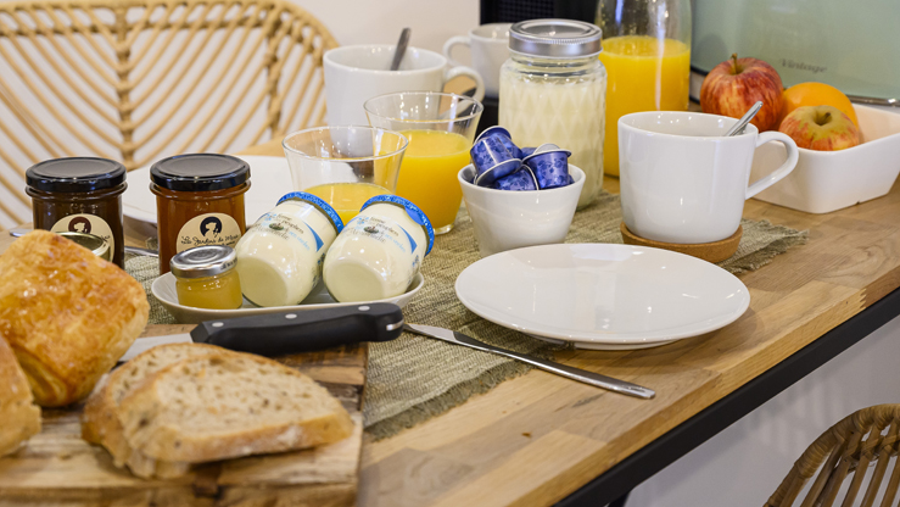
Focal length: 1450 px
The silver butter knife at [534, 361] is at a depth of 0.95 m.
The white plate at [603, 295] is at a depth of 1.02 m.
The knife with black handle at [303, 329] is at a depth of 0.90 m.
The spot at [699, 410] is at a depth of 0.93 m.
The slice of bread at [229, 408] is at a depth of 0.80 m.
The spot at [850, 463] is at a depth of 1.12 m.
